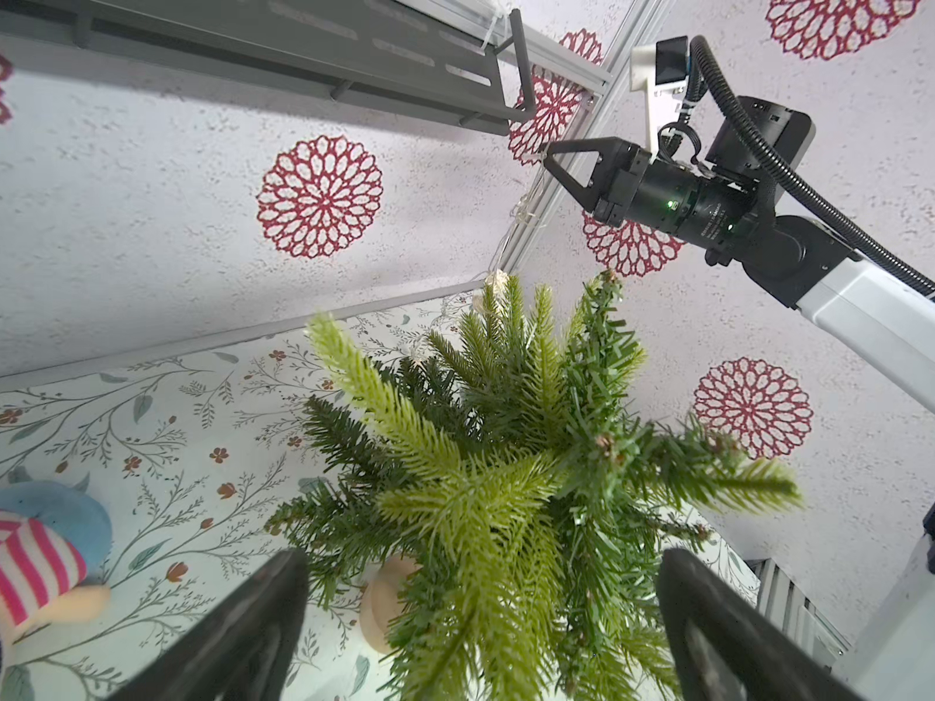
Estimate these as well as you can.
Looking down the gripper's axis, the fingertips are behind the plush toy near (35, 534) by 12.5 centimetres.
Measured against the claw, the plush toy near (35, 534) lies left.
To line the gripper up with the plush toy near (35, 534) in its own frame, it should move 31.8 centimetres to the left and 14.4 centimetres down.
